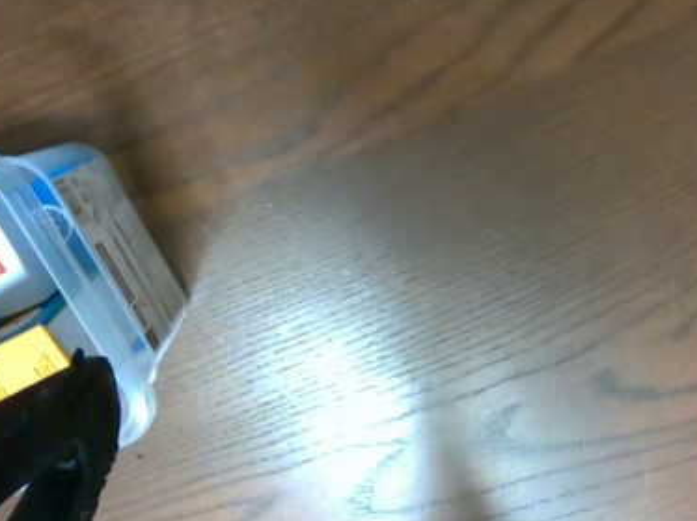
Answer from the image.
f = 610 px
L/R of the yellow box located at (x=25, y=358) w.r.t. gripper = left
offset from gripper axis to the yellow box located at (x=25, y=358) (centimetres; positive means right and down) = (-16, 10)
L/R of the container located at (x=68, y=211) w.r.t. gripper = left
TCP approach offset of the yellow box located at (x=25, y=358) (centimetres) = 12
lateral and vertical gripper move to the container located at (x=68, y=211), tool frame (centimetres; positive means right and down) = (-15, 4)
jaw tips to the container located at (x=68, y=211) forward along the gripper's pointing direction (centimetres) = 15
